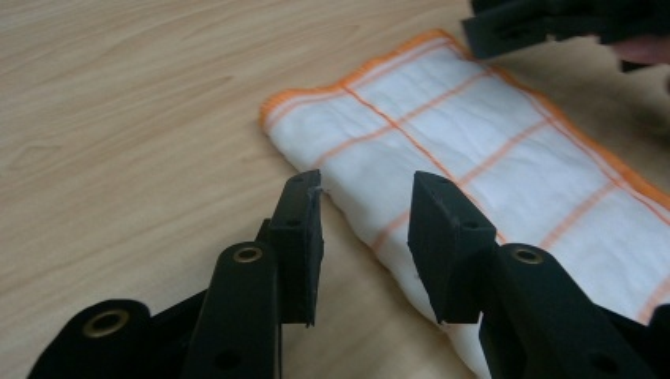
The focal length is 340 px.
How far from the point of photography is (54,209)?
0.146 m

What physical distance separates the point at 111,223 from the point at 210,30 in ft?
0.464

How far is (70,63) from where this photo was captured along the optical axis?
0.638ft

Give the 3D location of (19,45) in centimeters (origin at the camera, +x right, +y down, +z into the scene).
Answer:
(-18.4, -8.5, 20.0)

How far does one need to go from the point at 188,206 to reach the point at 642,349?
0.152 meters

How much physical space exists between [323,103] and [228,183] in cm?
6.1

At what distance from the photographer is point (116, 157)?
0.535 ft

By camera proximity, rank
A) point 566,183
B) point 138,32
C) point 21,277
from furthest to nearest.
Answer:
1. point 138,32
2. point 566,183
3. point 21,277

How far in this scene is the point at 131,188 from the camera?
155mm

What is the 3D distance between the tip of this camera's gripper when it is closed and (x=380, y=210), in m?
0.025

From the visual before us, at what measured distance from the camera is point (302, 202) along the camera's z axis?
0.085m

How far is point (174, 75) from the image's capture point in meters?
0.197

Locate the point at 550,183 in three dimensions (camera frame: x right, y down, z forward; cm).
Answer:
(10.7, -0.3, 16.9)

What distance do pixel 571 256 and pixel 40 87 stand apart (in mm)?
274

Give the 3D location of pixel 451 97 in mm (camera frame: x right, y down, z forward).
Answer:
(65, -53, 194)

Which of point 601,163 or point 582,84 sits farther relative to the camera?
point 582,84

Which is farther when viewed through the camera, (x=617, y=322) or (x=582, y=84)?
(x=582, y=84)

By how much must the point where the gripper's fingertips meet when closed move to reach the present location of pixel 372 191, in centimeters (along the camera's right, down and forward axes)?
(0.5, -0.7, 2.6)

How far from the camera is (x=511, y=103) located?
0.193 m

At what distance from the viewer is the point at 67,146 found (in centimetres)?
16.4

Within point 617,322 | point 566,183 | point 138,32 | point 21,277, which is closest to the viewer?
point 617,322

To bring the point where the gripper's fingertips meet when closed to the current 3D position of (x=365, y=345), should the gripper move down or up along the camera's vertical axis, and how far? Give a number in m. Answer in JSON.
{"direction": "down", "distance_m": 0.050}

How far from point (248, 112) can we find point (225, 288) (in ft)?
0.459

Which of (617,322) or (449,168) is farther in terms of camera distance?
(449,168)

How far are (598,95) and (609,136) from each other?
0.121 ft

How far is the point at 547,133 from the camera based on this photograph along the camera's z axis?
0.187 metres

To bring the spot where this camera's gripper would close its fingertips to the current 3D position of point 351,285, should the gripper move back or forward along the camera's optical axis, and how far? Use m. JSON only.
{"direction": "forward", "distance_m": 0.026}
